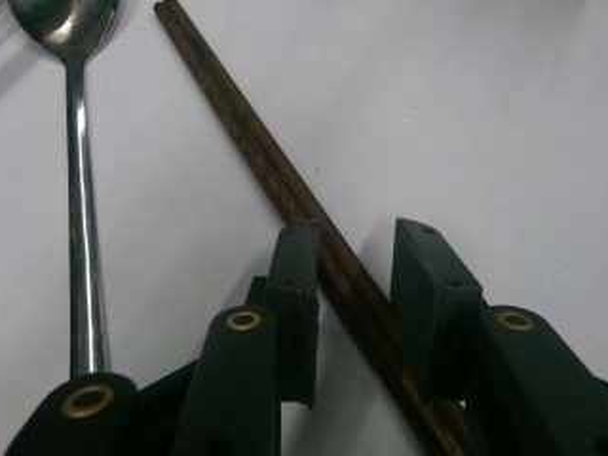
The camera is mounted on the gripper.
Depth difference? the long-handled shiny metal spoon at pixel column 80, row 190 vs. the spot at pixel column 456, row 436.
=> My estimate is 1.7 in.
Where along the depth axis is the spot at pixel column 94, row 168, counting from the camera?
=> I'd say 5.0 in.
The spot at pixel column 373, row 379 or the spot at pixel column 512, row 320, which one's closer?
=> It looks like the spot at pixel column 512, row 320 is nearer.
How far from the camera would you say the spot at pixel column 59, row 164 is?
=> Maybe 5.0 in.
Need depth of the spot at pixel column 603, row 344 from the camera.
=> Depth: 4.1 in.
Need depth of the spot at pixel column 109, row 21 from the camera.
=> Looks like 5.6 in.
